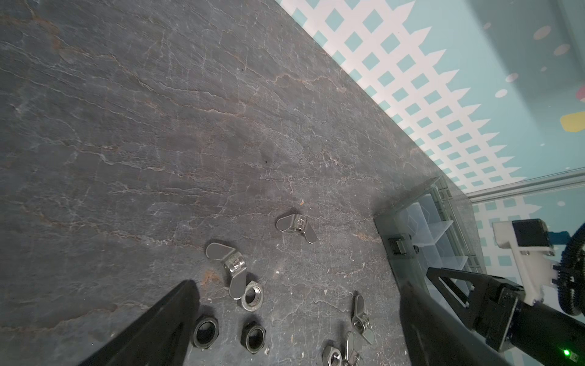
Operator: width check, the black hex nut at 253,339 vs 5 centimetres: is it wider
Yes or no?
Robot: No.
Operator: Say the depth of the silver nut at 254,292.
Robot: It's about 21.4 centimetres away.
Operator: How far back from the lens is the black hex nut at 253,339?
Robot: I'd estimate 19.6 centimetres.
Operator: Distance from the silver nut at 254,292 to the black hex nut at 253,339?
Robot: They're about 3.7 centimetres apart.
